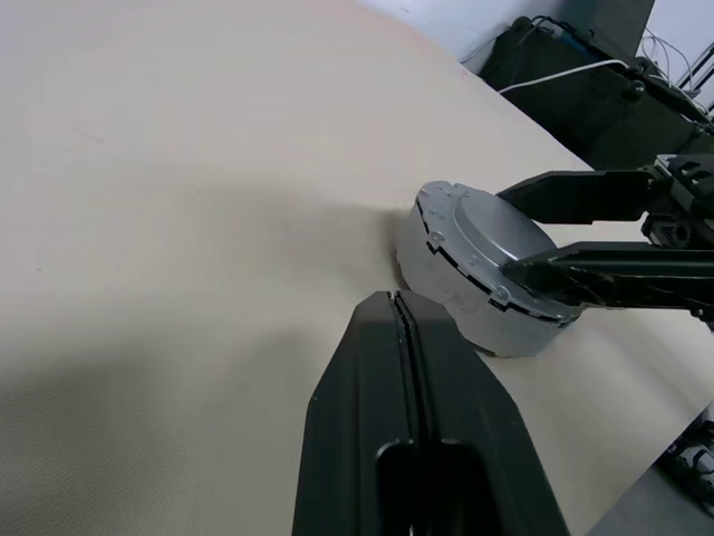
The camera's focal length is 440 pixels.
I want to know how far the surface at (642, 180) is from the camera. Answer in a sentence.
It's roughly 212 mm from the lens.
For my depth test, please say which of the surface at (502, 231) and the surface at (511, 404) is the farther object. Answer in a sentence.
The surface at (502, 231) lies farther out.
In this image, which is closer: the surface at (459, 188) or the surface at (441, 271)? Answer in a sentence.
The nearer one is the surface at (441, 271).
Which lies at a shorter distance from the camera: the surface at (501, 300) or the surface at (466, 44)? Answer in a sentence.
That's the surface at (501, 300).
